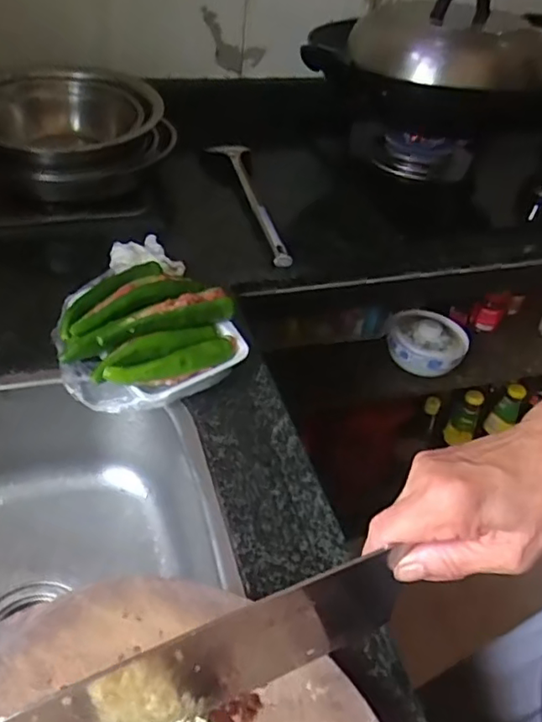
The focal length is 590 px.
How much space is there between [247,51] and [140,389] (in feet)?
2.51

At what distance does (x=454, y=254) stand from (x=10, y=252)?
2.042 feet

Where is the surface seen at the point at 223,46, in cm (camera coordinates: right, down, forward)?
(-8.5, -56.1, 104.1)

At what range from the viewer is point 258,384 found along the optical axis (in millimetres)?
610

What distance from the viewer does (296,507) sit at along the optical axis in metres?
0.51

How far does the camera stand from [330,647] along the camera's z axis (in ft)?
1.24

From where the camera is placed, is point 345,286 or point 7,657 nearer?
point 7,657

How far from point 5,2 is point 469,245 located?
103.0 cm

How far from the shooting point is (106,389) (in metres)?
0.57

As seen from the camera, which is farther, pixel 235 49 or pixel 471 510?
pixel 235 49

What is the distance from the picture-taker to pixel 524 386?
135.3 cm

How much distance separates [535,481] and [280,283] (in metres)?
0.50

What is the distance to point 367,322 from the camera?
3.874 ft

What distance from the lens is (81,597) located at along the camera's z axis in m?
0.39

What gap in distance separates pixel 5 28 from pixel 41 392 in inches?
39.98

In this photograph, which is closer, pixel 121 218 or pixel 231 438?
pixel 231 438

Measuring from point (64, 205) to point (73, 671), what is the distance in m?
0.68

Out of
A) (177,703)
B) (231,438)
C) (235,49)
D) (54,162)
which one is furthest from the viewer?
(235,49)

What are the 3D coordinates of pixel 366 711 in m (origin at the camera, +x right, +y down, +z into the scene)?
(0.056, 0.208, 0.360)

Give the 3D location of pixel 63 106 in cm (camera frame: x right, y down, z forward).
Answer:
(-31.6, -38.8, 88.5)

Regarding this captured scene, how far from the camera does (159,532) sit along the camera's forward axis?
2.110ft

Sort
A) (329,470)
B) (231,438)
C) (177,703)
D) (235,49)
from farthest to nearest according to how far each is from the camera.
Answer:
(329,470), (235,49), (231,438), (177,703)

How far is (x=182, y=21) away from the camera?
40.62 inches
